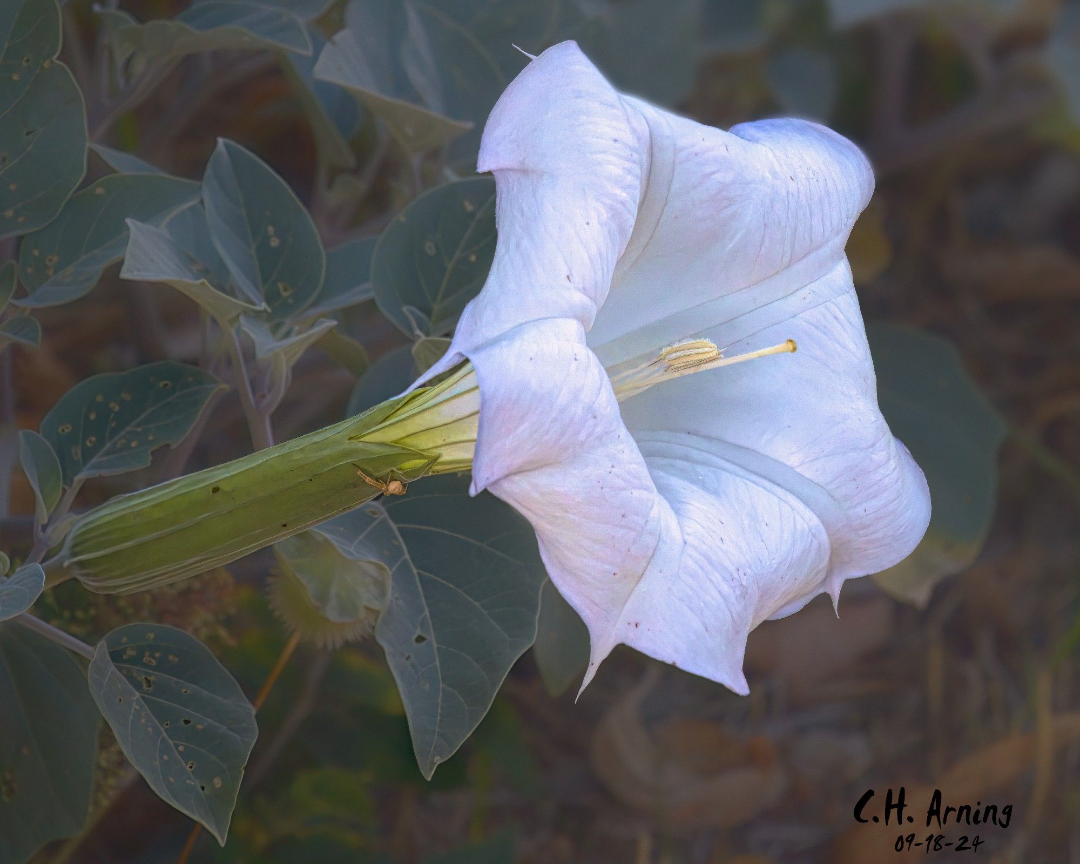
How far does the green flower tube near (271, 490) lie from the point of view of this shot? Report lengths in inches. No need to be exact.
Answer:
12 in
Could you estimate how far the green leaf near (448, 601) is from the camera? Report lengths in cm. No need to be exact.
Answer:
37 cm
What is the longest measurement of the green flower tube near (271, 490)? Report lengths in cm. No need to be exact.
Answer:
9 cm
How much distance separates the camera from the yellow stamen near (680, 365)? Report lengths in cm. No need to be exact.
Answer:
34 cm
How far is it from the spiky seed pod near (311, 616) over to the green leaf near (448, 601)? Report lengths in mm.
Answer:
38 mm
